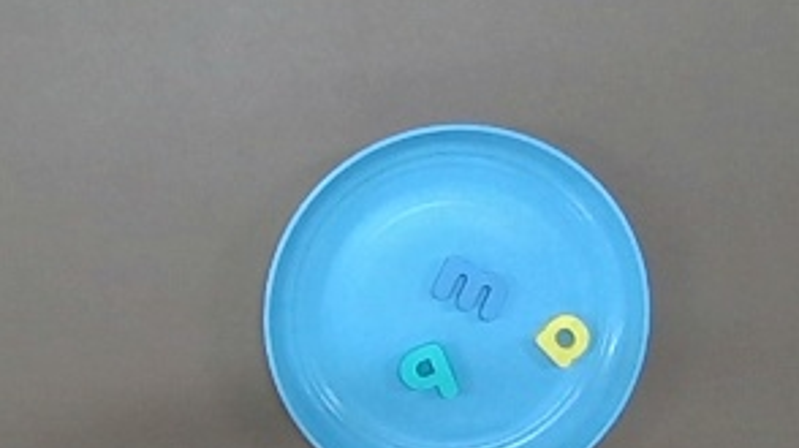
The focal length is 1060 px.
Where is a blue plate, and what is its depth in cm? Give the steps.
Position in the image: (457, 283)
Edge pixels: (264, 314), (648, 314)
Size in pixels = 648 - 264 = 384 px
Actual size ~ 19.6 cm
Distance = focal length * actual size / size in pixels = 1060 * 19.6 / 384 = 54.1 cm
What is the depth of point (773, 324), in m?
0.564
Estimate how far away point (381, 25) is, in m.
0.545
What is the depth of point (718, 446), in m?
0.571
